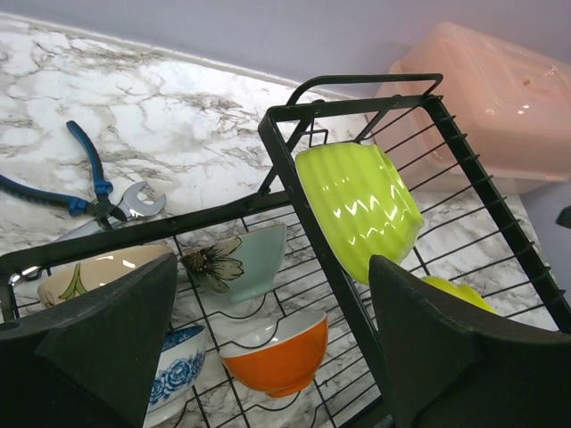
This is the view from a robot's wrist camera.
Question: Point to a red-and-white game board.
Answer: I don't see any red-and-white game board in this image.

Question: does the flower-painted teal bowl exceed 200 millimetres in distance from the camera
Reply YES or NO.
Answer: YES

